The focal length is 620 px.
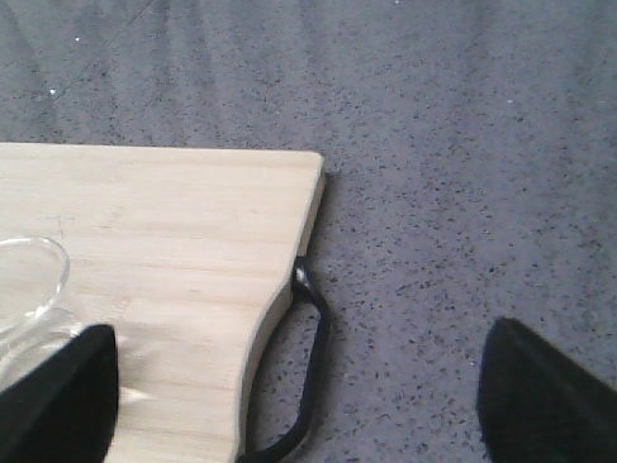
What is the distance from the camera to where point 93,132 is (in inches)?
16.75

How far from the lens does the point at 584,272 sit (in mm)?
282

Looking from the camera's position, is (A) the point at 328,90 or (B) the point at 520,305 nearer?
(B) the point at 520,305

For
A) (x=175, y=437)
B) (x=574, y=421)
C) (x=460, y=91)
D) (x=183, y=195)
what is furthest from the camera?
(x=460, y=91)

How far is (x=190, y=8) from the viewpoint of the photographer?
0.588 metres

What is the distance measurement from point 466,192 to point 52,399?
0.278 m

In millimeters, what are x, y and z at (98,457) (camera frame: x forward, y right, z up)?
(105, -35, -37)

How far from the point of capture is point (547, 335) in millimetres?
259

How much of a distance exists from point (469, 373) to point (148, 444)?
123 mm

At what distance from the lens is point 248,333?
251mm

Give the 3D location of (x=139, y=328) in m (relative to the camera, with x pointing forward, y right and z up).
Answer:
(0.260, -0.070, -0.040)

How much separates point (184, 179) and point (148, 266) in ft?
0.224

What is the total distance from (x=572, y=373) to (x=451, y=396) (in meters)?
0.153

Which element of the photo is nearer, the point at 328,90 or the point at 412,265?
the point at 412,265

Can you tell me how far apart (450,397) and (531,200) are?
0.429 feet

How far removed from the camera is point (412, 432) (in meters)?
0.232

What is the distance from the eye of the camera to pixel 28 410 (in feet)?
0.275

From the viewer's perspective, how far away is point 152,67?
19.49 inches

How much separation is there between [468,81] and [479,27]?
3.63 inches

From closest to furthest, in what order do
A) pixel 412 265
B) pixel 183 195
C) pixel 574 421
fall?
1. pixel 574 421
2. pixel 412 265
3. pixel 183 195

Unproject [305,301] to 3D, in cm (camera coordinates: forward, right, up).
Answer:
(28.5, -0.1, -3.2)

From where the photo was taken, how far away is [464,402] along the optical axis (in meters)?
0.239

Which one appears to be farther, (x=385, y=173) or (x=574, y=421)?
(x=385, y=173)
